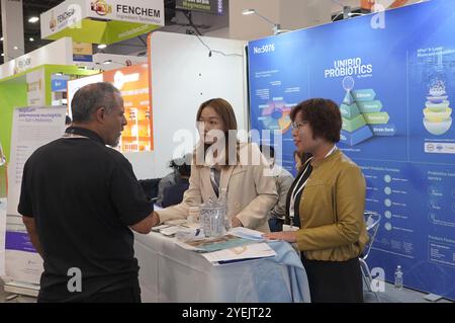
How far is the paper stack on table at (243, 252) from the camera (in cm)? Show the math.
Opposite edges: (204, 257), (272, 249)
Physical size ≈ 25.5 cm
Size in the image = √((272 - 204)² + (257 - 249)²) = 68 px
Focal length ≈ 470 px
Distance from the camera = focal length · physical size / size in the image = 470 · 25.5 / 68 = 176.2 cm
